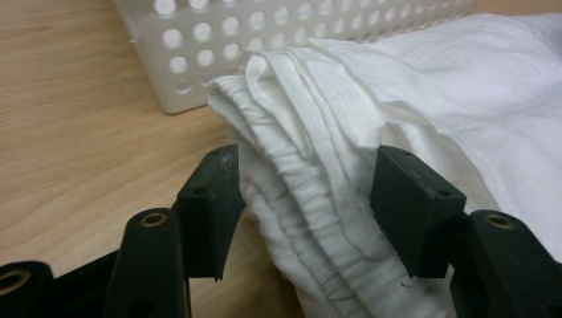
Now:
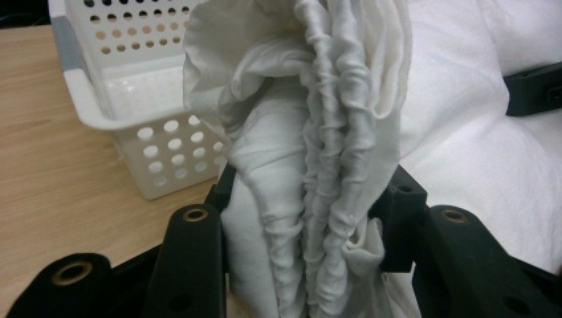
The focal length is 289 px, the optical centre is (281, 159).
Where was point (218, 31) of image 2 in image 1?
out of view
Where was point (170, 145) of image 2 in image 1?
[196, 31]
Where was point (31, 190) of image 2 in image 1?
[32, 99]
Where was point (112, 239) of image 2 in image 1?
[128, 155]
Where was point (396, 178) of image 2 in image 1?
on the gripper
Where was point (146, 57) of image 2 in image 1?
out of view
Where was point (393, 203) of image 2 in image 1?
on the gripper
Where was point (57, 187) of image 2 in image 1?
[62, 97]
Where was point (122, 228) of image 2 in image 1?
[140, 144]
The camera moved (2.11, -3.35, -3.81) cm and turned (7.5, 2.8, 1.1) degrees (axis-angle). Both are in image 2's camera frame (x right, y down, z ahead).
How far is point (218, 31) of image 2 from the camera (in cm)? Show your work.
Same point in image 1: out of view, so can't triangulate
Depth ≈ 9.4 cm
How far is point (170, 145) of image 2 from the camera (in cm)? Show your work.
Same point in image 1: (196, 31)
Lens distortion: small
With the camera's turn undone = (196, 31) rotated by (-7.5, -2.8, -1.1) degrees = (183, 74)
Shift in y = 74 − 145 = -71 px
Pixels from centre = 74 − 159 = -85 px
Depth = (focal length × move down − pixels from centre × move ahead) ÷ shift = (289 × (-3.35) − (-85) × (-3.81)) ÷ (-71) = (-968.15 − 323.85) ÷ (-71) = -1292 ÷ (-71) = 18.2 cm
